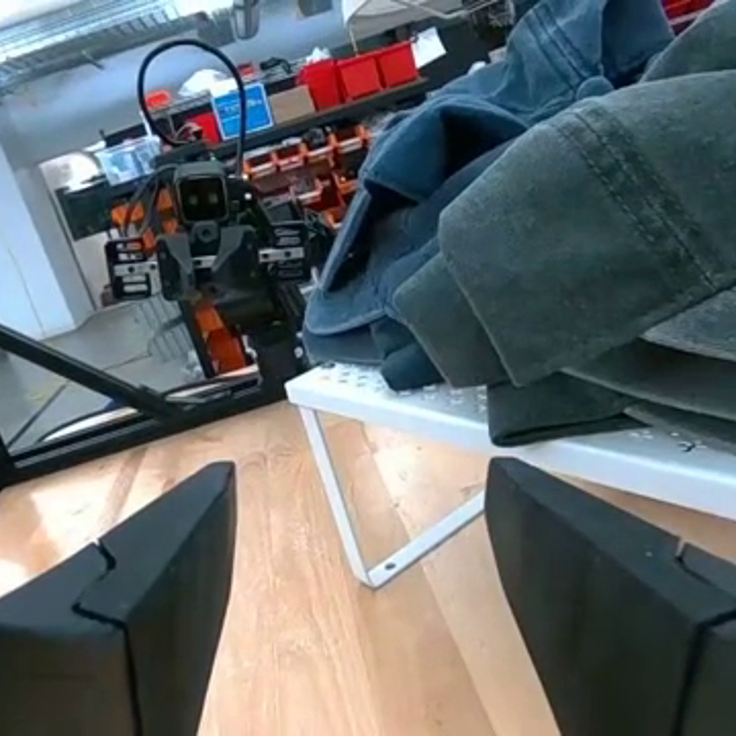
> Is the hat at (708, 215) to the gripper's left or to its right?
right
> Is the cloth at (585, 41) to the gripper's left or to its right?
right
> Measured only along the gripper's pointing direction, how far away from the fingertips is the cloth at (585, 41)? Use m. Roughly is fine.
0.23
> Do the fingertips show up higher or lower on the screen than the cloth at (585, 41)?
lower
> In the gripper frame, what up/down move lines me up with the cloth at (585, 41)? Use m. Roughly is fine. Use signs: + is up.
0.09
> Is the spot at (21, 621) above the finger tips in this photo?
no
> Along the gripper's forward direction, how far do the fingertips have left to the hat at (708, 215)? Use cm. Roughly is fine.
7
